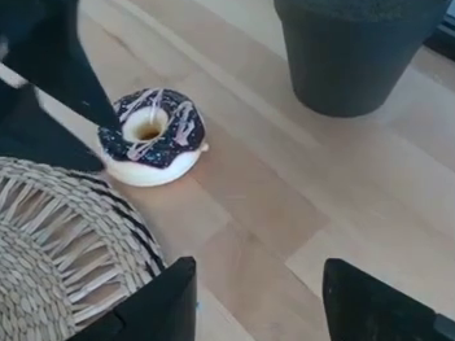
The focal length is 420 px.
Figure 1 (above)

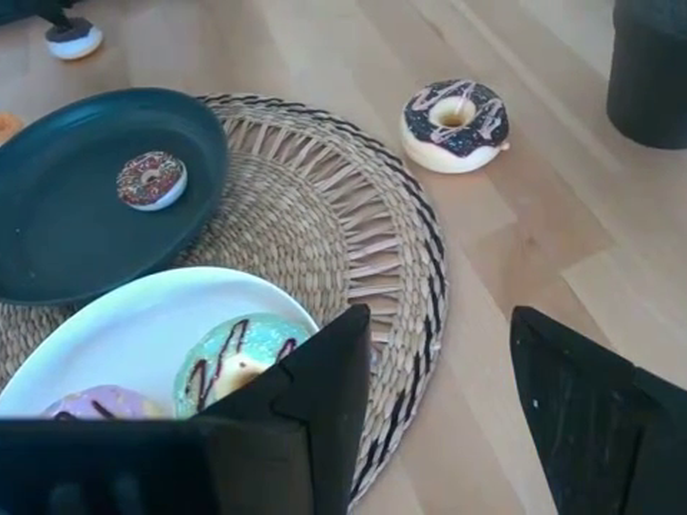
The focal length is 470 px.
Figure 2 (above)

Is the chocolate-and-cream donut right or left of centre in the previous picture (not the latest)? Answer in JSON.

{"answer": "left"}

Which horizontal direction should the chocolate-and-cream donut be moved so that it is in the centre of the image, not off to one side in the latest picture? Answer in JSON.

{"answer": "left"}

